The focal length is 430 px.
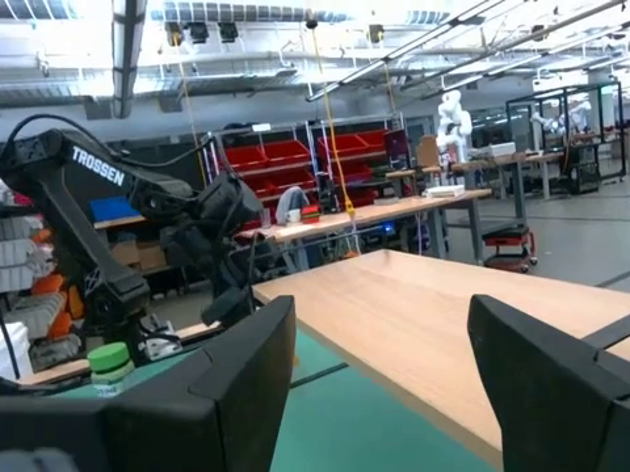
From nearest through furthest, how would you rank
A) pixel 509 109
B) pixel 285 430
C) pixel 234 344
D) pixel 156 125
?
pixel 234 344 < pixel 285 430 < pixel 156 125 < pixel 509 109

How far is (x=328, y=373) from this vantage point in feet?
1.885

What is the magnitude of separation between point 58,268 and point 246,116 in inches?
112.31

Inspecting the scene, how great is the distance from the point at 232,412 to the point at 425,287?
351mm

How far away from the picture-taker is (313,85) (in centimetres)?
528.1

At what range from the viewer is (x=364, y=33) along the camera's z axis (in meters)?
5.152

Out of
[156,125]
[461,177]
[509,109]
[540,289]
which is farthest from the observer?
[509,109]

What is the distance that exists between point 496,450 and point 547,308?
0.156m

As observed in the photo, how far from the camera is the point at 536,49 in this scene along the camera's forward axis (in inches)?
208.21

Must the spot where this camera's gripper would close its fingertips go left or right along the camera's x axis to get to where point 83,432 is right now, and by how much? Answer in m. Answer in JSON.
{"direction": "left", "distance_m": 0.036}

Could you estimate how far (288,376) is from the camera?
0.315 feet

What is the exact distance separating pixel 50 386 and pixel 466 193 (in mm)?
2914

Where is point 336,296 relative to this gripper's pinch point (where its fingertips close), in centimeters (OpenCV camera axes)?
(0.5, 4.1, 31.1)

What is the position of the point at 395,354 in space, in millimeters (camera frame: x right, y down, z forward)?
(53, 77, 273)

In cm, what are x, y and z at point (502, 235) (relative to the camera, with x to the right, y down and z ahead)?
(164.2, -0.6, 361.3)

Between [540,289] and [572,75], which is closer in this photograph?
[540,289]

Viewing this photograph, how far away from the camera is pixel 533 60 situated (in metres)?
5.401

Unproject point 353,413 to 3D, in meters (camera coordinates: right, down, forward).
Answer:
(0.044, 0.199, 0.471)

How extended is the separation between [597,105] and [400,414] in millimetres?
6306

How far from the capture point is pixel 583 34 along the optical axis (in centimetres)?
508.7

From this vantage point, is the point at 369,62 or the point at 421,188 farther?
the point at 369,62

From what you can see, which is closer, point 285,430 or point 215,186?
point 285,430

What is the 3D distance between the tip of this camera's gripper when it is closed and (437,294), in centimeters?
27.7

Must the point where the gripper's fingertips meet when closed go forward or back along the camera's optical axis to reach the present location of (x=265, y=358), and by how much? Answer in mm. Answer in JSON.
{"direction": "back", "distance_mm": 30}

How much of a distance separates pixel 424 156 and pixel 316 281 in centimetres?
340.2

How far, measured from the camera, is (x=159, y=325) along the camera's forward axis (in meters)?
0.769

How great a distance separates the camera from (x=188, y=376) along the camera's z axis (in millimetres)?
65
